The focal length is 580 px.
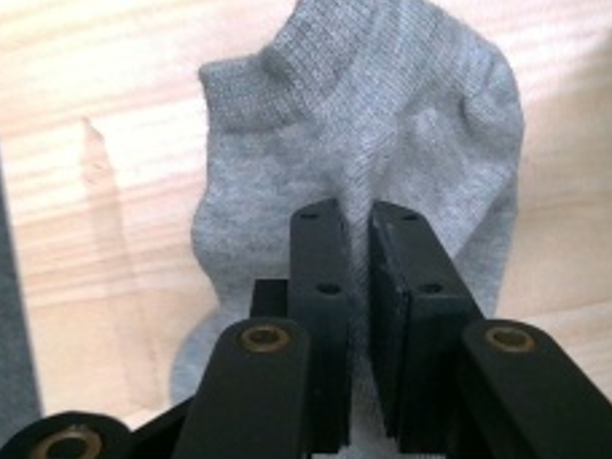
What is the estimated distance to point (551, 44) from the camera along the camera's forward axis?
0.172m

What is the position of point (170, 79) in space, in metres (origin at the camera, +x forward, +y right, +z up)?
(0.181, -0.041, 0.046)

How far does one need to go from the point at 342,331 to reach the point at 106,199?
0.116m

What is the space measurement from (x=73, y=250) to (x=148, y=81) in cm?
5.7

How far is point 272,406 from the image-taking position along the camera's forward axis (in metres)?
0.063

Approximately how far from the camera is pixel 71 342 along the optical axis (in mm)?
174

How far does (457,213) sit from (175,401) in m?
0.096

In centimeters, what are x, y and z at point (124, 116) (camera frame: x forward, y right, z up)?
(18.1, -5.5, 3.4)

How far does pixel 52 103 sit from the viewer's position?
0.183 m

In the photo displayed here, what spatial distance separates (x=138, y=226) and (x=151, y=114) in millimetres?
35

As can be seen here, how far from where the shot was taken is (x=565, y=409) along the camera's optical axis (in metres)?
0.062

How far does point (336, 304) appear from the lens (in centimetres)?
8.5

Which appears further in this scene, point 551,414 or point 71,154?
point 71,154

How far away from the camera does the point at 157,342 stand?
0.172m

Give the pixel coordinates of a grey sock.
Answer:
[377, 103]

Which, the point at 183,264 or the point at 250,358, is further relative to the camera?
the point at 183,264

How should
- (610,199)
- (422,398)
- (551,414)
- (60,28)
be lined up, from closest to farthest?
(551,414), (422,398), (610,199), (60,28)

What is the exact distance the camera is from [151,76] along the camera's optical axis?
182 mm
